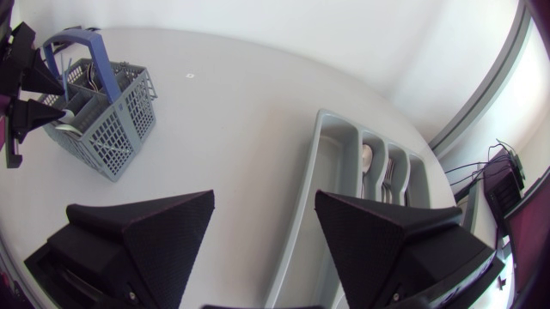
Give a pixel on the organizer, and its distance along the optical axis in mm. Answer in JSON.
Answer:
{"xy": [339, 163], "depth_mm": 351}

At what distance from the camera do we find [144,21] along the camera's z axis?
0.568 metres

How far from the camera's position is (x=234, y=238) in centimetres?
24.0

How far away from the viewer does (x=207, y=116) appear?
1.180 ft

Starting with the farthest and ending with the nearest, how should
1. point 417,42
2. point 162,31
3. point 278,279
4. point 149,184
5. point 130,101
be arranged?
point 162,31 > point 417,42 > point 149,184 > point 130,101 > point 278,279

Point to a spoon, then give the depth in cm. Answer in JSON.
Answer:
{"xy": [366, 159], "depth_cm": 34.4}

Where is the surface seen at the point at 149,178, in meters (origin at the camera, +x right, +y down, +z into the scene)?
(-0.181, 0.052, 0.261)

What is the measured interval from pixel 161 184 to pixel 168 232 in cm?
23.6

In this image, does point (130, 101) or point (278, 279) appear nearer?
point (278, 279)

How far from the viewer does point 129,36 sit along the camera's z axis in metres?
0.528

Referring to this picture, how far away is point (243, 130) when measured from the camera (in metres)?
0.356

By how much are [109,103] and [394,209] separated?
29.9 centimetres

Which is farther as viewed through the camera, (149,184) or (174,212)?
(149,184)

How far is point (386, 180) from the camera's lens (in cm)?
33.7

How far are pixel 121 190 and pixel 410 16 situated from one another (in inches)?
33.09

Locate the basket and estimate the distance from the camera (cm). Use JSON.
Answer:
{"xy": [102, 120], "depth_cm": 17.5}

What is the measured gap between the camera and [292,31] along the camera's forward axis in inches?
21.78

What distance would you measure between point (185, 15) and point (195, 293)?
0.781 metres

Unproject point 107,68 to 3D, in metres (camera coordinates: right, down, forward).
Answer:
(-0.183, -0.088, 0.156)

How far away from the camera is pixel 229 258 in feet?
0.726
